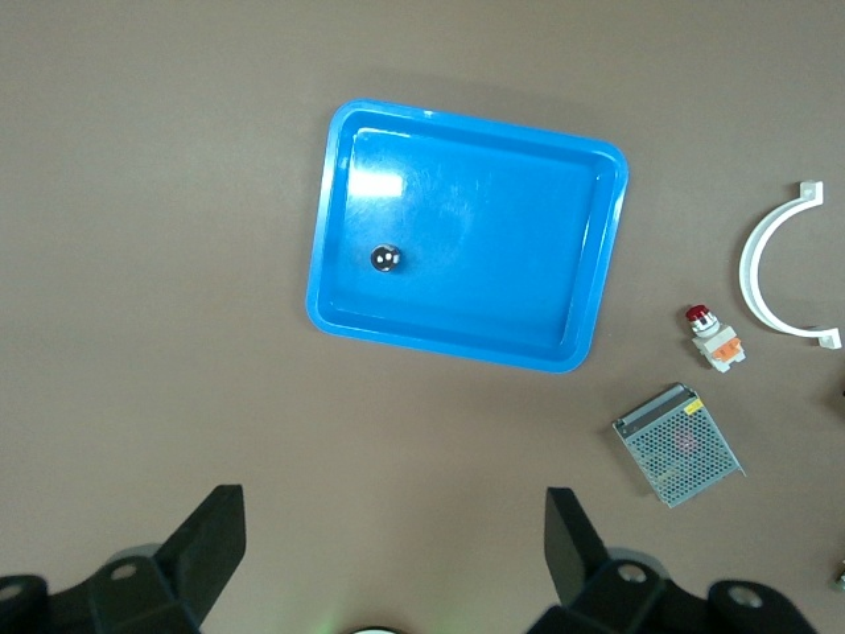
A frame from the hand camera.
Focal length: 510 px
Across the image, toward the blue tray at (528, 350), which way does the capacitor need to go? Left or right?

right

Does the blue tray at (528, 350) measure narrower than 200 mm?

no

